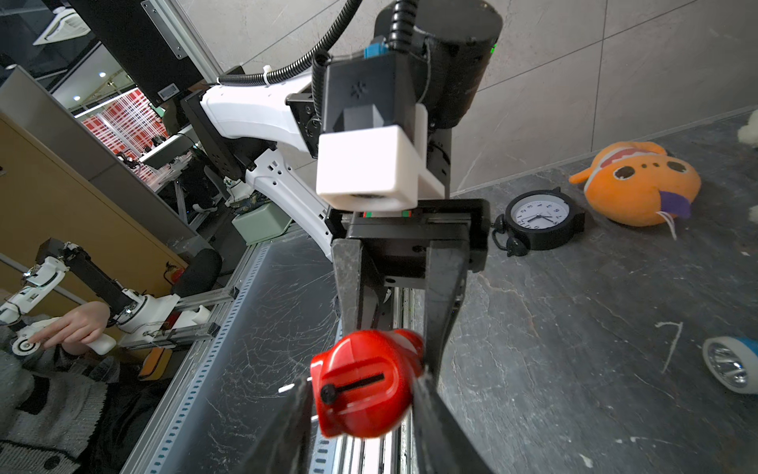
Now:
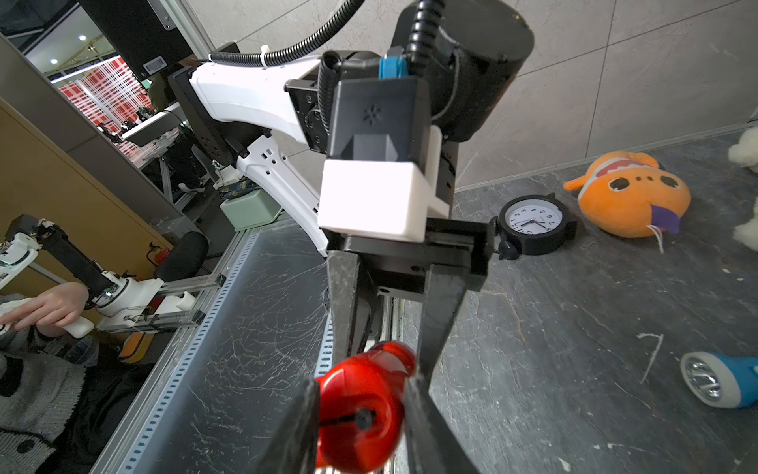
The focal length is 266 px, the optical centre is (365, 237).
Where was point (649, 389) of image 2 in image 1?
[671, 379]
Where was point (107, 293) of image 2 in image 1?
[127, 310]
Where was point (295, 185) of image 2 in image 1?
[301, 194]
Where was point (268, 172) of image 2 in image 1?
[274, 183]
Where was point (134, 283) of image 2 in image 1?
[152, 300]
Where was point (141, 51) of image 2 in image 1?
[156, 79]
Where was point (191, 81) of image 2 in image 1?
[201, 103]
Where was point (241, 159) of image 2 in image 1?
[248, 172]
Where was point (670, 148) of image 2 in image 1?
[678, 135]
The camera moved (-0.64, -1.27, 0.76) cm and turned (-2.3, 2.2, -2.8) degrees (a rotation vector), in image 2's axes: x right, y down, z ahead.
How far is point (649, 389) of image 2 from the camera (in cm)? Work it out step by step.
In image 1: (671, 379)
Lens distortion: small, but non-square pixels can throw off triangulation
Depth by eye: about 30.1 cm
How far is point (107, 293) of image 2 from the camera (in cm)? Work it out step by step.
In image 1: (127, 310)
Lens distortion: small
With the camera's turn undone = (127, 310) rotated by (2.3, -2.2, 2.8) degrees = (107, 289)
Shift in y = 289 - 293 = -4 px, too small to triangulate
Depth by eye: about 72.2 cm
